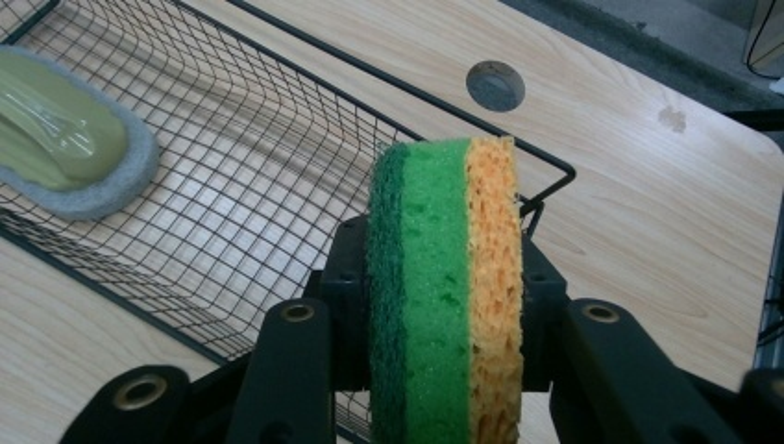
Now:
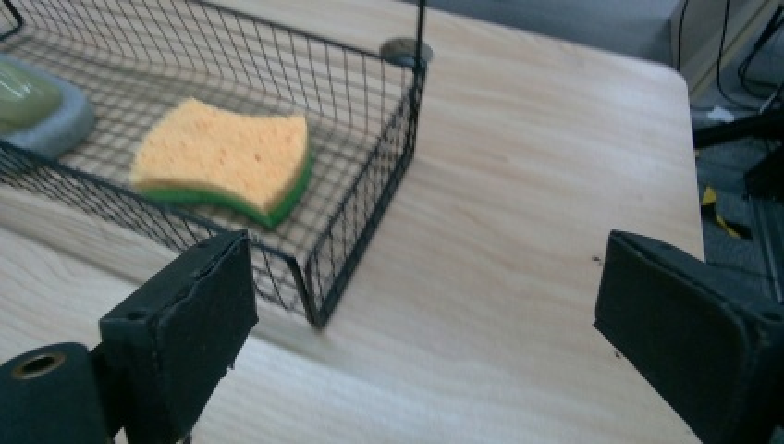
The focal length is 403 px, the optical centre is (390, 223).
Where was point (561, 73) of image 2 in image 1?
[658, 136]
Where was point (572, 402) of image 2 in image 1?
out of view
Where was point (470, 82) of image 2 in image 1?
[561, 140]
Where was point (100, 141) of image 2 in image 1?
[170, 183]
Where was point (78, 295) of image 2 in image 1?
hidden
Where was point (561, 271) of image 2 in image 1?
hidden
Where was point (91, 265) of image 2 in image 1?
[181, 345]
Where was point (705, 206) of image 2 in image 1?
hidden
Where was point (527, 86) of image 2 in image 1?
[620, 152]
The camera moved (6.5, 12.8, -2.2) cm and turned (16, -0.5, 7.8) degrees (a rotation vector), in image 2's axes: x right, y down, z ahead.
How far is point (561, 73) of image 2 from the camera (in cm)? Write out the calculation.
Match in image 1: (658, 136)
Lens distortion: small
Corrected for the turn = (658, 136) rotated by (-16, 0.5, -7.8) degrees = (648, 215)
Parallax in y = 215 - 73 = 142 px
Pixels from centre = 215 - 223 = -8 px
Depth = (focal length · move down - pixels from centre · move ahead) / parallax = (403 · 12.8 - (-8) · (-2.2)) / 142 = (5158.4 - 17.6) / 142 = 5140.8 / 142 = 36.2 cm
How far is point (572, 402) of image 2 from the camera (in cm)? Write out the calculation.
Match in image 1: out of view, so can't triangulate
Depth by eye ≈ 20.1 cm
